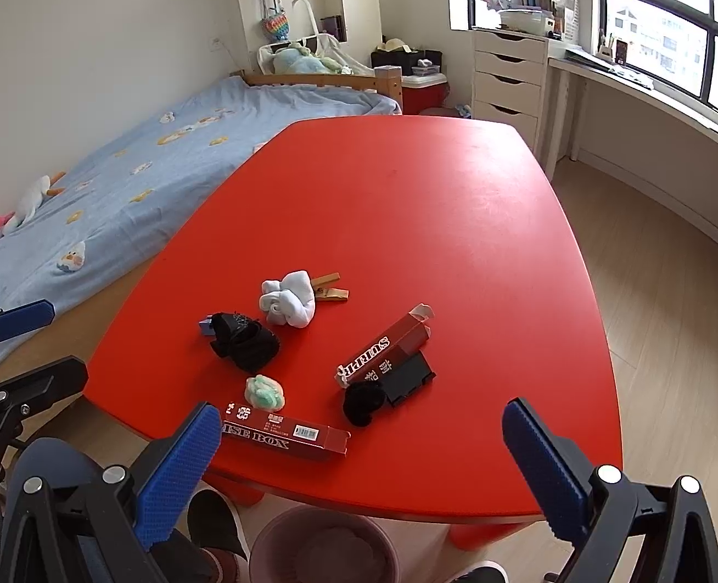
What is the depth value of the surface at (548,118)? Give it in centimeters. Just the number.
117

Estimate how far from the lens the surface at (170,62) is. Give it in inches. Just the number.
49

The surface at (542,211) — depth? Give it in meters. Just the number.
0.39

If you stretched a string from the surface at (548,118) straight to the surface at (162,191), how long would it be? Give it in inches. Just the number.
58

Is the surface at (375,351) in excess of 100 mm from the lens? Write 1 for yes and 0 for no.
1

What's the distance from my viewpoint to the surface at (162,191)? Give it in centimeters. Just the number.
66

